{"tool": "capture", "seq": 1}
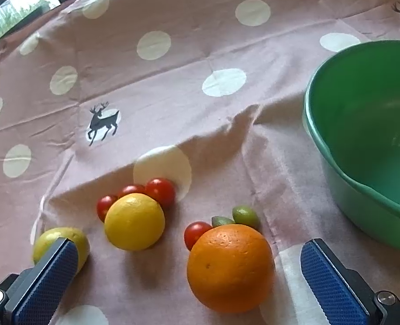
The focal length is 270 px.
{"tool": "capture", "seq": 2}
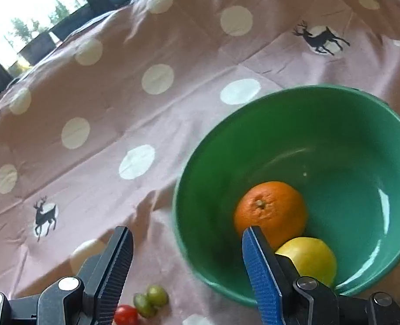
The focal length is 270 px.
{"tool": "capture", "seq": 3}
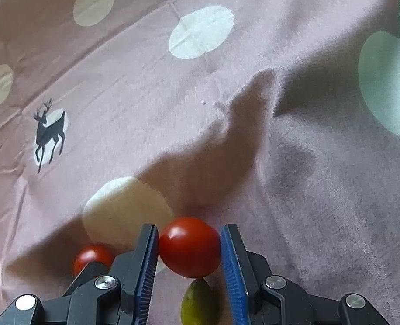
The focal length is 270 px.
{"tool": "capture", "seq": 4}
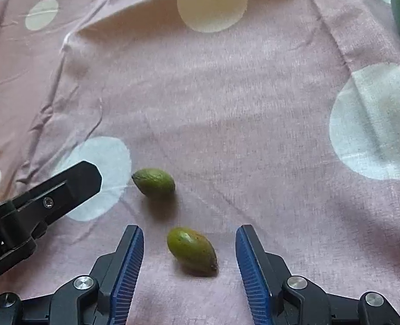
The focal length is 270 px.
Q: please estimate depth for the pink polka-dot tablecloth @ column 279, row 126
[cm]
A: 15.5 cm
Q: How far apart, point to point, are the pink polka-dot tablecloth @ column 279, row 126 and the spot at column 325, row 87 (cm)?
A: 4.1 cm
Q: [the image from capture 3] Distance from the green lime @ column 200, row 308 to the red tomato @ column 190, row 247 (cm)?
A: 3.2 cm
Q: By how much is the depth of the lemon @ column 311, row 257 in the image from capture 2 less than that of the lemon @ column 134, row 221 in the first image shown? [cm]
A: 5.0 cm
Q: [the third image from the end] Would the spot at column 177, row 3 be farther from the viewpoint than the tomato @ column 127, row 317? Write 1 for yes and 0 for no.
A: 1
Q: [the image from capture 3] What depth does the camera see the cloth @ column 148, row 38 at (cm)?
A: 24.4 cm
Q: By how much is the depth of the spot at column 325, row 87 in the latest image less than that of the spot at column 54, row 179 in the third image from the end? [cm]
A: 29.9 cm
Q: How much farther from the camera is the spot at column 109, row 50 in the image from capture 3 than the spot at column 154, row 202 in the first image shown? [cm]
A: 3.7 cm
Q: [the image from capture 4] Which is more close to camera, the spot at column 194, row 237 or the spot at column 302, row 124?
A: the spot at column 194, row 237
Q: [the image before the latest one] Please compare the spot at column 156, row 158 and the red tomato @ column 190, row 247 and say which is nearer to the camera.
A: the red tomato @ column 190, row 247
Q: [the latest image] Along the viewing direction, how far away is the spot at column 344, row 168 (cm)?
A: 12.5 cm
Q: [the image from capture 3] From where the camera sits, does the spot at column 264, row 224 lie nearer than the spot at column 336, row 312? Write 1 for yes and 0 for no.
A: 0
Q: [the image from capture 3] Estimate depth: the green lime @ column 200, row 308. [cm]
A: 11.7 cm
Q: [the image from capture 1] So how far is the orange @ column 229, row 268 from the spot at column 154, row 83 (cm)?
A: 33.7 cm
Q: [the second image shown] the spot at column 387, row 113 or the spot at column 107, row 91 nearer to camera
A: the spot at column 387, row 113
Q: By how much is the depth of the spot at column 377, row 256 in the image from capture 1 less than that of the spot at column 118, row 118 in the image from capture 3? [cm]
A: 5.5 cm
